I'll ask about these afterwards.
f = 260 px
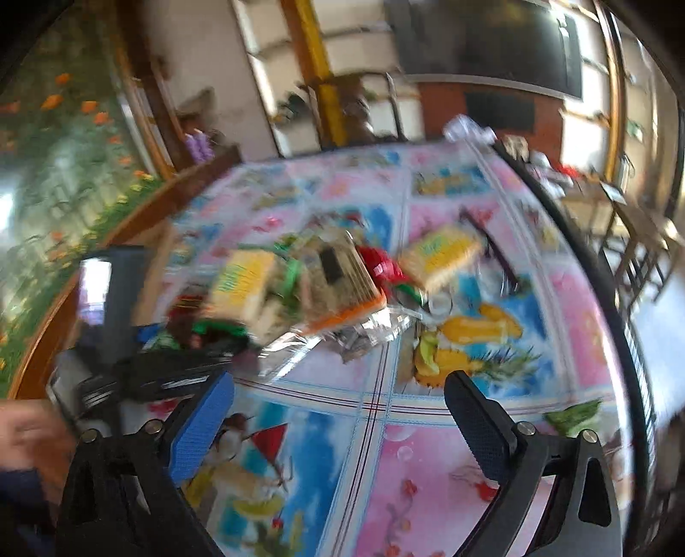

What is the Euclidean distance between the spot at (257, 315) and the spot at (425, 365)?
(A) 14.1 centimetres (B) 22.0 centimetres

A

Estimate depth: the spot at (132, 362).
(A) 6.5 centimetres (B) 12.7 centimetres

B

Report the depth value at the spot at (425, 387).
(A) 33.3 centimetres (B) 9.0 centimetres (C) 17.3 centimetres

C

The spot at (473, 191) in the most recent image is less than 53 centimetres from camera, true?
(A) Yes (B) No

A

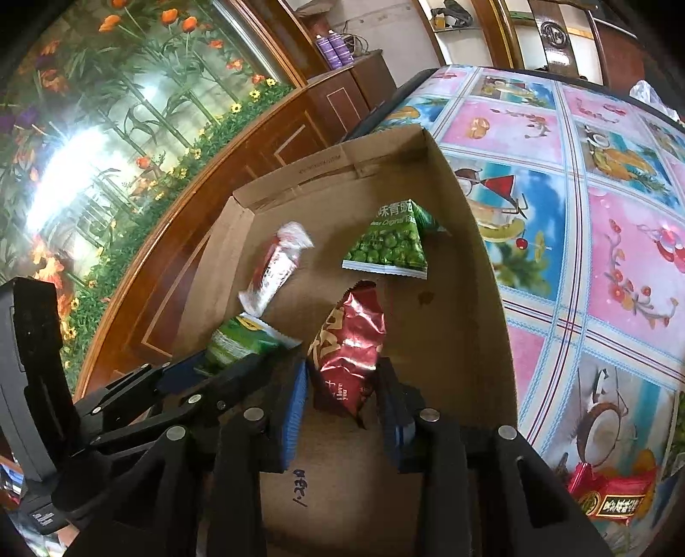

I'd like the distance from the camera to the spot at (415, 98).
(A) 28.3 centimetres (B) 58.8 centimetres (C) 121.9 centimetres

A

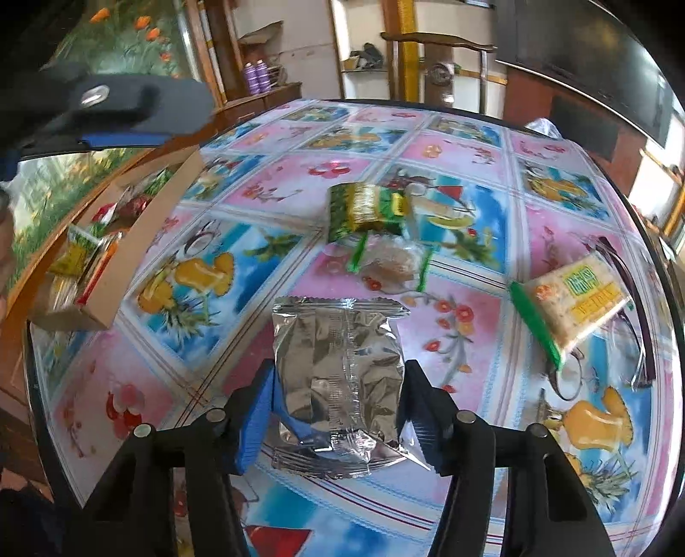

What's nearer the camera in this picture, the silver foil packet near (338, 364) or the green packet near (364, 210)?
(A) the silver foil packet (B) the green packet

A

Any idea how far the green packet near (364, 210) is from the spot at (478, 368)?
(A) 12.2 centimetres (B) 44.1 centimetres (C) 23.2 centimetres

A

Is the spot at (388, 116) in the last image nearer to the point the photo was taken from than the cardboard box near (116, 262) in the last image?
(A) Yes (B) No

B

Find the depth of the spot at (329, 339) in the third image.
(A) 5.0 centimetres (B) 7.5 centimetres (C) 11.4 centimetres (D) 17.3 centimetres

C

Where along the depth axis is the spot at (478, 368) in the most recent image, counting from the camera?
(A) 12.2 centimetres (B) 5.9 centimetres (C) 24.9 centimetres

A

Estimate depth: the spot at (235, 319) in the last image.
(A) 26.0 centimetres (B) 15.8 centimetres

B

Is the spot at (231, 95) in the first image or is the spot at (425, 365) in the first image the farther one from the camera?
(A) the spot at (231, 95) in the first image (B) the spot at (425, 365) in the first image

A

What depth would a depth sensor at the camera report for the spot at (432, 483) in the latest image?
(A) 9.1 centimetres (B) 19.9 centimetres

A

